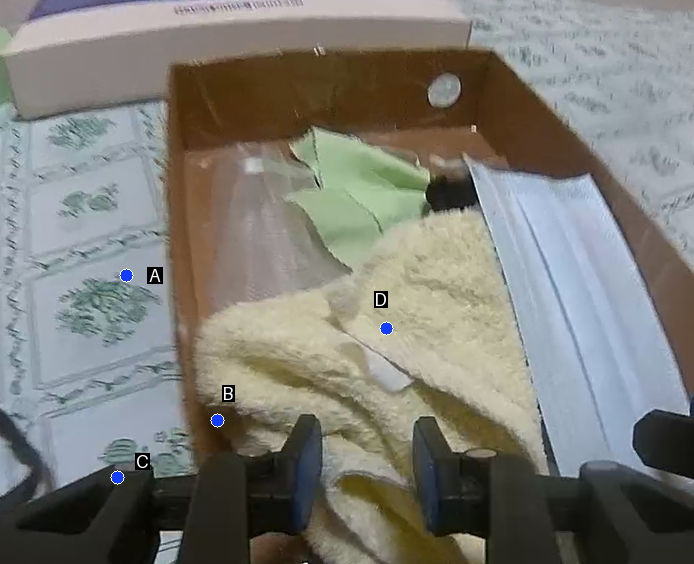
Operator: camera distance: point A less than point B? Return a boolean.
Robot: False
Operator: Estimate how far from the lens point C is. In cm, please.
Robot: Approx. 8.9cm
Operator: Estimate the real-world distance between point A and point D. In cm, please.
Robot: Approx. 14.7cm
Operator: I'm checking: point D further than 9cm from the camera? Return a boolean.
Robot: True
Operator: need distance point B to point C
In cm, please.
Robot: Approx. 9.1cm
